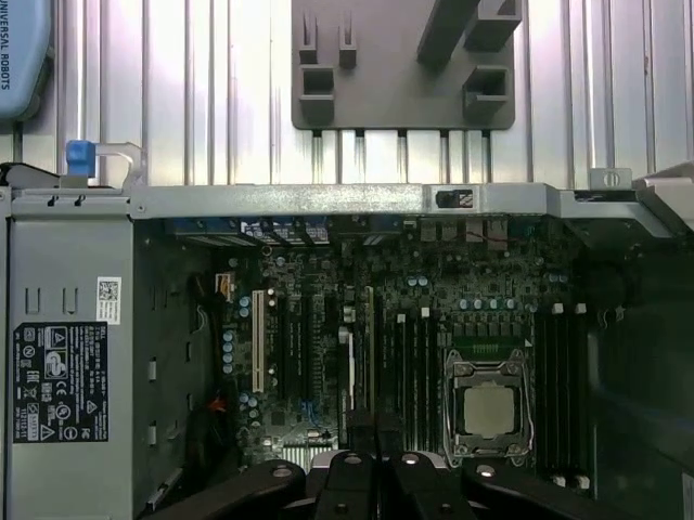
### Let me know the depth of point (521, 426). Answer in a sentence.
Measured from the camera, point (521, 426) is 14.5 inches away.

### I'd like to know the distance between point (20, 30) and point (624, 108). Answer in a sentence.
A straight line from point (20, 30) to point (624, 108) would be 21.5 inches long.

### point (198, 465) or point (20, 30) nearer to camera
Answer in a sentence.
In this photo, of point (198, 465) and point (20, 30), the one closer to the camera is point (198, 465).

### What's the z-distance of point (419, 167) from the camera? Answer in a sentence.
The camera's distance to point (419, 167) comes out to 15.8 inches.

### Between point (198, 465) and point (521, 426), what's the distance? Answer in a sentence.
Point (198, 465) and point (521, 426) are 10.4 inches apart.

